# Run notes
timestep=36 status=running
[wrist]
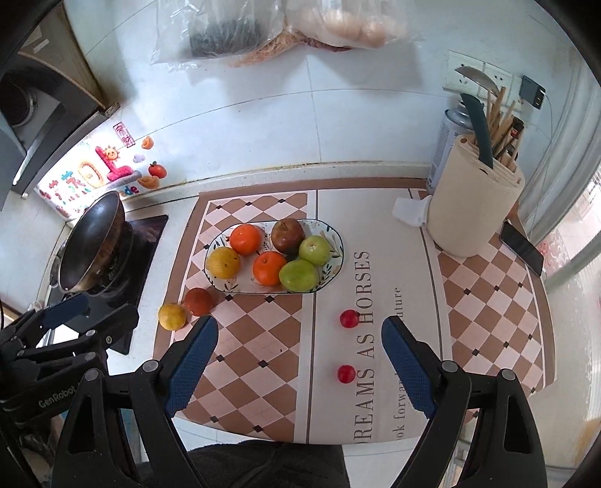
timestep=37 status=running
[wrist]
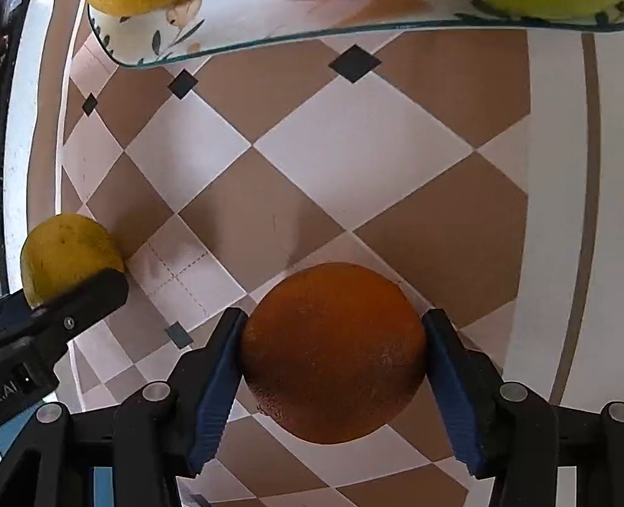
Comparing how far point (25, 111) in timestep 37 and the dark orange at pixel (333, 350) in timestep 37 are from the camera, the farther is point (25, 111) in timestep 37.
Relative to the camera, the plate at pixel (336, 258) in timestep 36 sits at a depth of 0.422 metres.
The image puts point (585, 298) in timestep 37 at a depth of 0.103 metres.
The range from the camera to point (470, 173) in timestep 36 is 0.267 metres.
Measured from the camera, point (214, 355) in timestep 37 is 0.091 metres away.
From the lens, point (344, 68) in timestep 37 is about 0.126 metres away.
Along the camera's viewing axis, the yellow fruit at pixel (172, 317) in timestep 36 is 0.387 metres out.
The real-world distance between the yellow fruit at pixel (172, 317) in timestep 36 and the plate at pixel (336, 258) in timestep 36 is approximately 0.334 metres.
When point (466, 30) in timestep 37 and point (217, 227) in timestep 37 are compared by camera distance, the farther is point (217, 227) in timestep 37.
